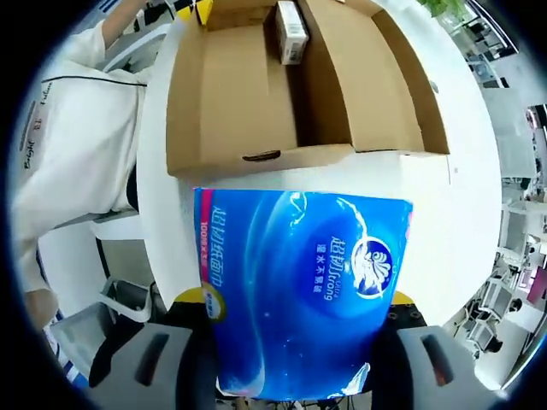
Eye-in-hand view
- At what distance from the camera does the box at pixel 290,93 appear? Answer in a sentence.
- The camera is separated from the box at pixel 290,93 by 20.7 cm.
- At what distance from the camera does the spot at 267,63 appear? Answer in a sentence.
- The camera is separated from the spot at 267,63 by 19.9 cm.
- At what distance from the camera does the spot at 309,255 appear? Answer in a sentence.
- The camera is separated from the spot at 309,255 by 6.0 cm.
- At what distance from the camera does the spot at 283,76 appear? Answer in a sentence.
- The camera is separated from the spot at 283,76 by 20.4 cm.
- At what distance from the camera does the spot at 407,116 appear? Answer in a sentence.
- The camera is separated from the spot at 407,116 by 16.9 cm.
- At what distance from the camera does the spot at 216,254 appear? Answer in a sentence.
- The camera is separated from the spot at 216,254 by 6.0 cm.
- Depth estimate for the spot at 233,195, please. Answer in a sentence.
- In camera coordinates, the spot at 233,195 has a depth of 6.2 cm.
- How far from the spot at 283,76 is the box at pixel 290,93? Answer in a sentence.
- The spot at 283,76 lies at a distance from the box at pixel 290,93 of about 3.3 cm.
